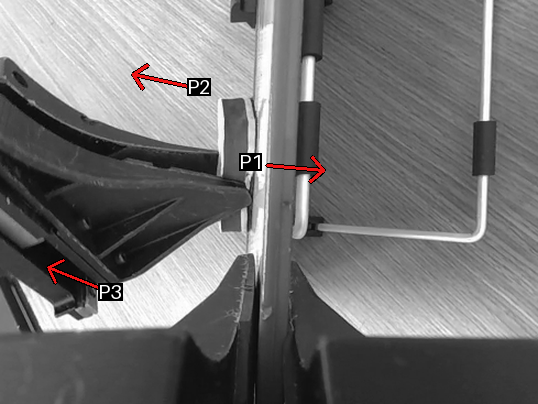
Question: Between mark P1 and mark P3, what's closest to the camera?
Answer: That would be mark P3.

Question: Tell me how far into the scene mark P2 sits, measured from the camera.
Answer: That's 40.4 centimetres.

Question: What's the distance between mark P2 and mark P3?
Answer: About 26.8 centimetres, straight-line.

